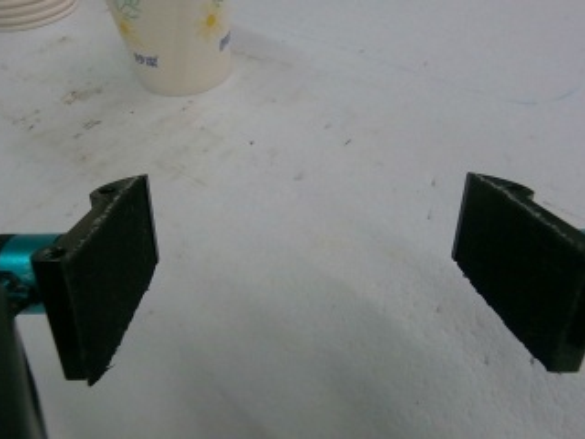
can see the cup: true
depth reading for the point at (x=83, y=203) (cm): 16
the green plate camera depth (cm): no green plate visible
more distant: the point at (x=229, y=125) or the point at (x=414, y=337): point at (x=229, y=125)
